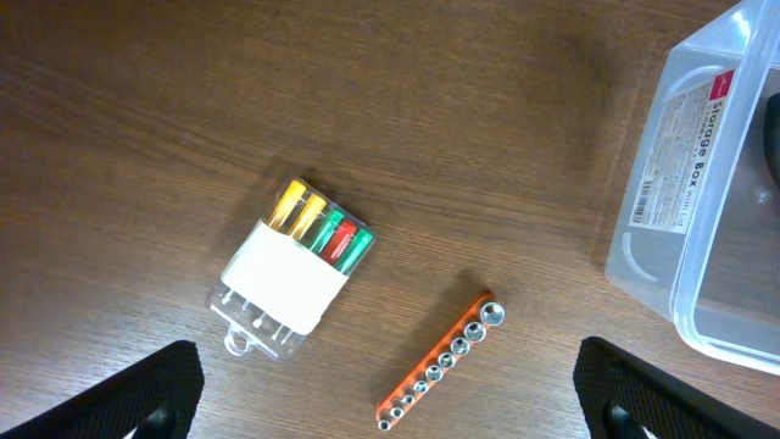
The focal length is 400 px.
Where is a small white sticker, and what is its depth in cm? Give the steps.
Pixel: (691, 115)
Opposite edges: (657, 229), (699, 85)
Span in pixels = √((699 − 657)² + (229 − 85)²) = 150 px
Physical span ≈ 7.7 cm
Depth = focal length × physical span ÷ span in pixels = 400 × 7.7 ÷ 150 = 20.5 cm
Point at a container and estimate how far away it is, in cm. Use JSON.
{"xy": [695, 250], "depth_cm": 17.2}
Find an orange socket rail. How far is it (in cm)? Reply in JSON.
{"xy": [469, 317], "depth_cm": 26.8}
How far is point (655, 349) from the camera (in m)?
0.27
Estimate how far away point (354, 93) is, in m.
0.27
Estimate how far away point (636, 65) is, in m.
0.26
